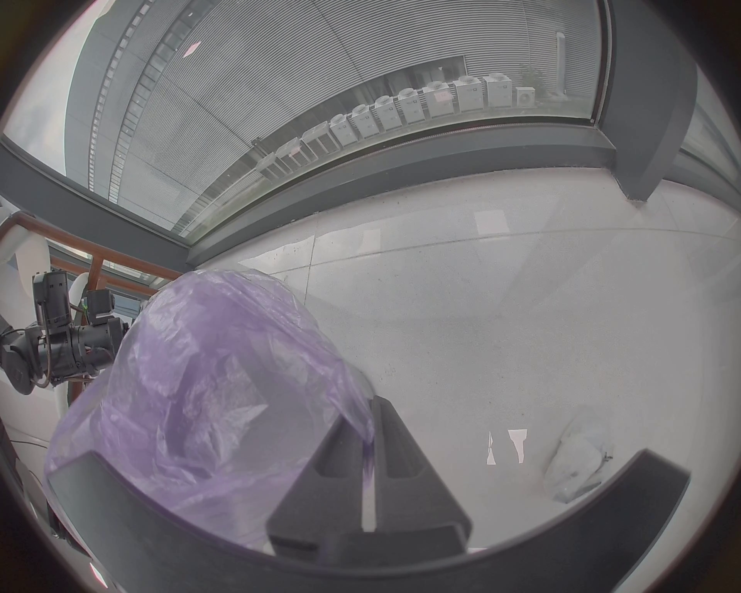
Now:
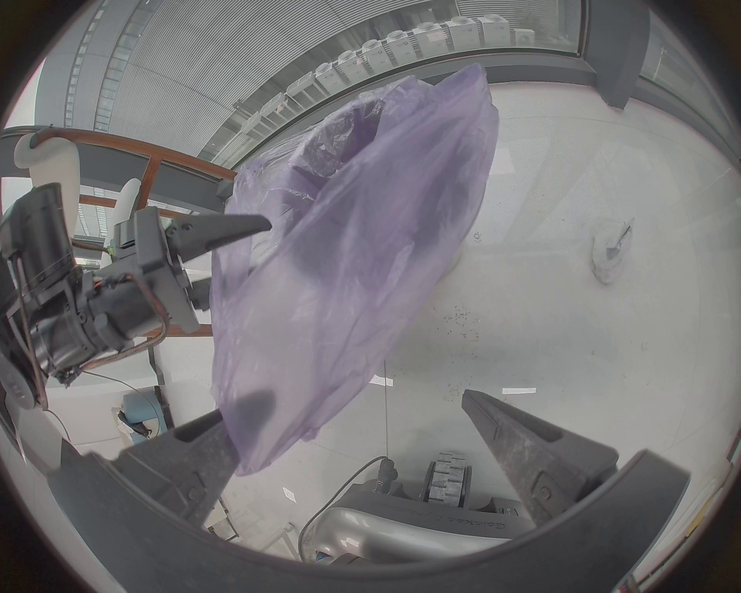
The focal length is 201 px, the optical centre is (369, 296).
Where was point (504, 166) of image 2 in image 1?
[457, 327]
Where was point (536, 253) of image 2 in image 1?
[469, 458]
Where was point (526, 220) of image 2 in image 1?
[468, 414]
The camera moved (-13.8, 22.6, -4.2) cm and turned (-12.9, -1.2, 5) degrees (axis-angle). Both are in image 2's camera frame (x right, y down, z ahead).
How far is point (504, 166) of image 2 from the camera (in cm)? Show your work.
Match in image 1: (457, 327)
Lens distortion: too large to triangulate
Estimated depth ≈ 30.3 cm
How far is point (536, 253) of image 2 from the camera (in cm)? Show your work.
Match in image 1: (469, 458)
Lens distortion: too large to triangulate
Estimated depth ≈ 28.4 cm
